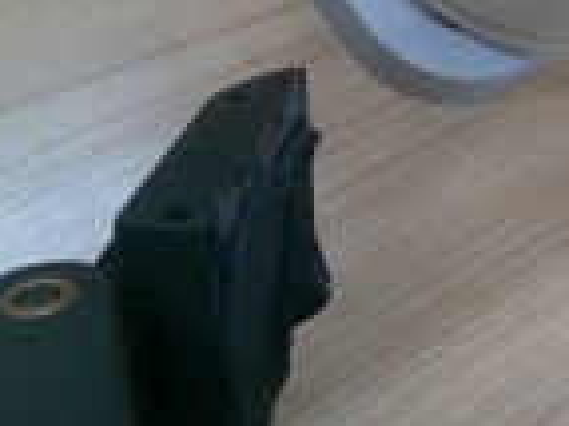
Prompt: Please report the distance between the lens and the surface at column 491, row 284.
1: 149 millimeters
2: 299 millimeters
Response: 1: 149 millimeters

Prompt: camera to the surface at column 57, row 197 distance pls
1: 52 millimeters
2: 31 millimeters
3: 87 millimeters
4: 145 millimeters
Response: 4: 145 millimeters

Prompt: How far is the surface at column 185, row 392 from me, looking through this camera?
1: 76 millimeters
2: 30 millimeters
3: 18 millimeters
4: 48 millimeters
Response: 1: 76 millimeters

Prompt: Distance of the surface at column 543, row 308 from camera < 300 millimeters?
1: No
2: Yes
Response: 2: Yes

Prompt: Distance of the surface at column 487, row 133 from the lens?
1: 156 millimeters
2: 64 millimeters
3: 41 millimeters
4: 100 millimeters
Response: 1: 156 millimeters

